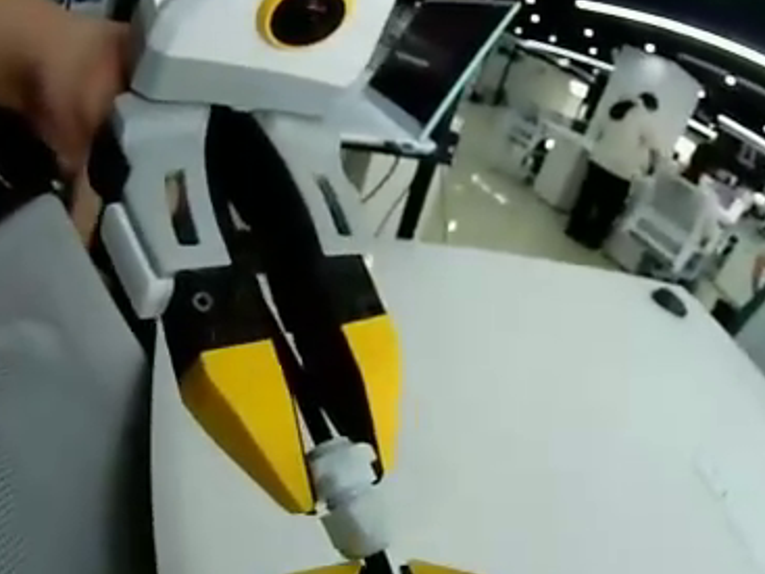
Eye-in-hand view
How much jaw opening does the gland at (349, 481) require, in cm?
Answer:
roughly 1.6 cm
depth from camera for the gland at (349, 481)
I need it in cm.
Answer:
roughly 11.5 cm
